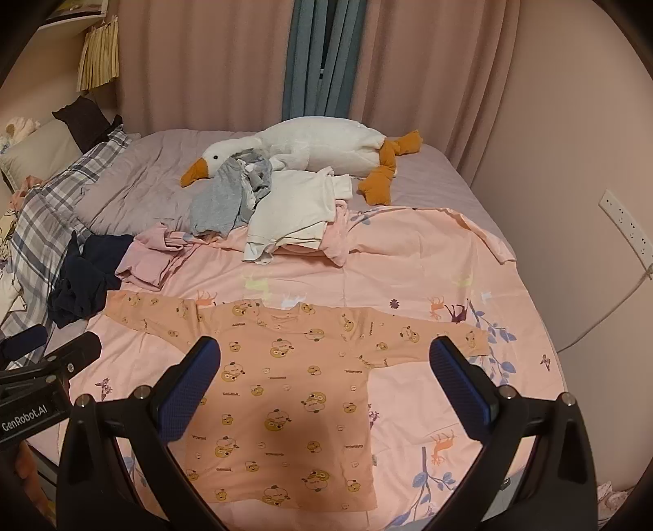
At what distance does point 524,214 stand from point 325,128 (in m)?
1.297

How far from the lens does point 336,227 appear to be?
69.4 centimetres

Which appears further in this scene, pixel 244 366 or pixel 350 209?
pixel 350 209

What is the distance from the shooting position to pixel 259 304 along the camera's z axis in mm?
571

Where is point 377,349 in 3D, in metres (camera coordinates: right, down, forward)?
(0.130, 0.191, 0.565)

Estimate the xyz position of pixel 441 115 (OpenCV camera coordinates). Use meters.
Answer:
(0.808, -1.037, 1.337)

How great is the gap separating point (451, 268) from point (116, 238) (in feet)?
3.692

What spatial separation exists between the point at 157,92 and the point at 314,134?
104.8 centimetres

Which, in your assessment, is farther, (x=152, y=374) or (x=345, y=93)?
(x=345, y=93)

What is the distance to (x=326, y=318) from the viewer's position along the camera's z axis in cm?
57.6

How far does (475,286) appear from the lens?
0.740 m

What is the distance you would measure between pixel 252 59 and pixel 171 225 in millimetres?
1077

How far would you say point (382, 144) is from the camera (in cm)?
105.6

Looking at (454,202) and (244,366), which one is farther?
(454,202)

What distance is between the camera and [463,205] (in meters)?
1.089

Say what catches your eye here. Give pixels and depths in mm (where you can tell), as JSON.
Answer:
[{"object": "grey crumpled garment", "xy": [222, 200], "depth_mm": 710}, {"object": "orange shirt", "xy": [285, 392], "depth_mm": 454}, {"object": "pink animal-print sheet", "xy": [416, 266], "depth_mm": 740}, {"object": "navy crumpled garment", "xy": [83, 278]}]

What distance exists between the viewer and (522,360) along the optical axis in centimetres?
57.6

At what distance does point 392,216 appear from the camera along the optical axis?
31.64 inches
